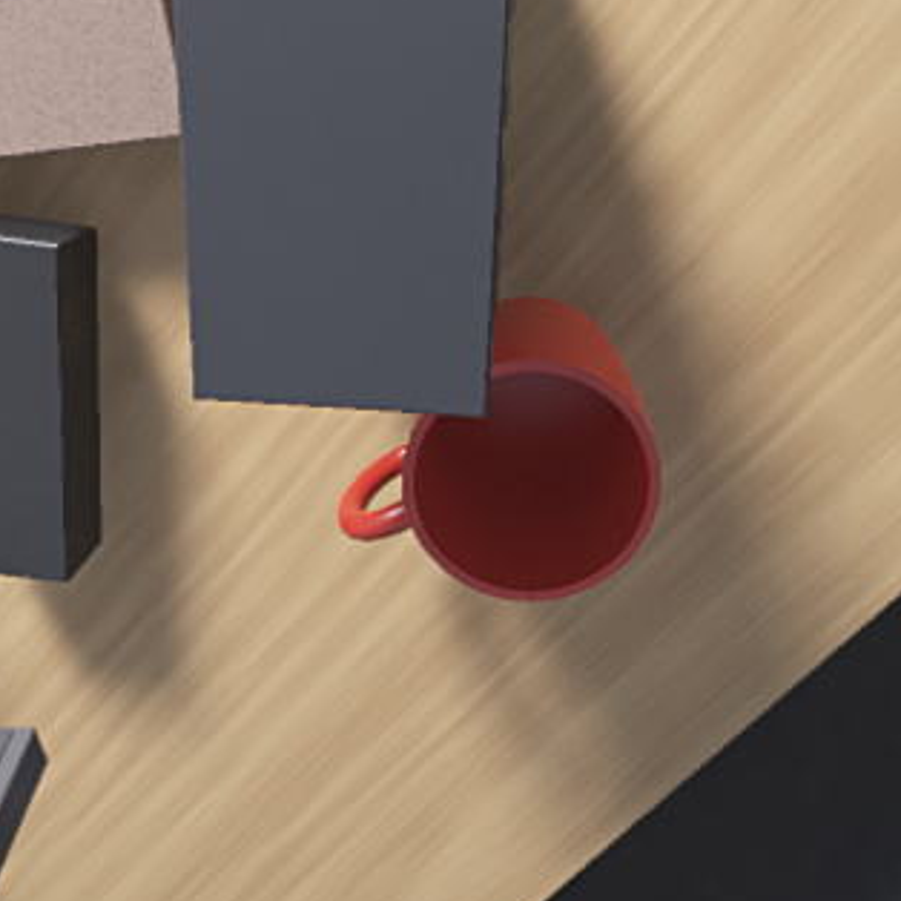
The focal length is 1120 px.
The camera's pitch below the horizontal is 70 deg.
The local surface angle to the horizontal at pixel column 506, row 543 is 89 deg.
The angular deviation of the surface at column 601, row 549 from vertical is 1 deg.
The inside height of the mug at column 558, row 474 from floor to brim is 0.10 meters.
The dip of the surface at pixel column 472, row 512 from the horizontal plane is 88 deg.
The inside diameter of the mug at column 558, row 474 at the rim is 0.07 meters.
